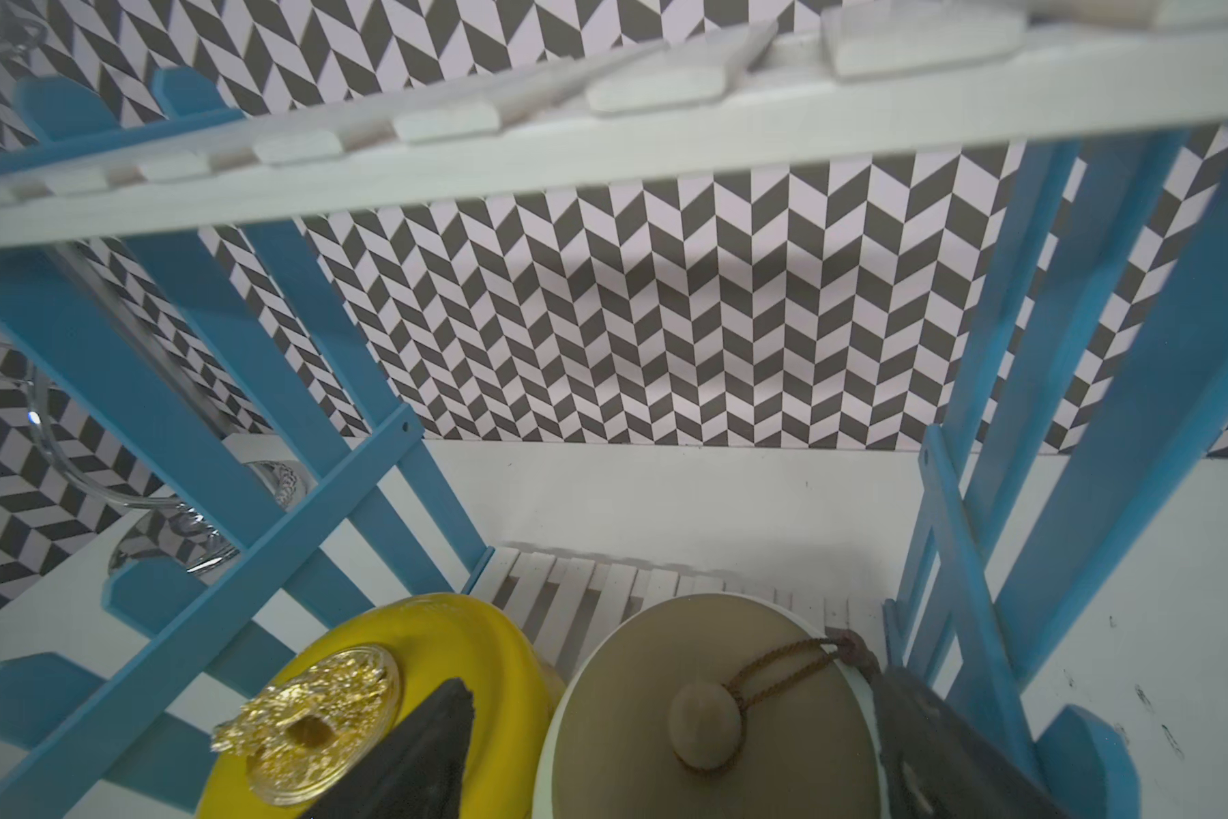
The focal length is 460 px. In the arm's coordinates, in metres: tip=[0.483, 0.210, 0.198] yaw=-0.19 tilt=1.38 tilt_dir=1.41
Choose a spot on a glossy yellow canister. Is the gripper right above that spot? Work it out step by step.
Glossy yellow canister: pixel (445, 635)
Going straight down, the gripper lands at: (691, 799)
Gap right in the image ≈ -0.100 m
Gap up in the image ≈ 0.058 m
Image right, in the arm's axes = (cos(yaw), sin(yaw)) = (cos(-0.19), sin(-0.19)) = (0.982, -0.189)
Image up, in the arm's axes = (-sin(yaw), cos(yaw)) = (0.189, 0.982)
Move = gap right × image right + gap up × image up = -0.100 × (0.982, -0.189) + 0.058 × (0.189, 0.982) = (-0.087, 0.076) m
Goal = tip + move = (0.483, 0.210) + (-0.087, 0.076) = (0.396, 0.286) m
Distance to move = √((-0.087)² + 0.076²) = 0.116 m
Lined up (within 0.02 m)? 0.116 ≥ 0.02, so no
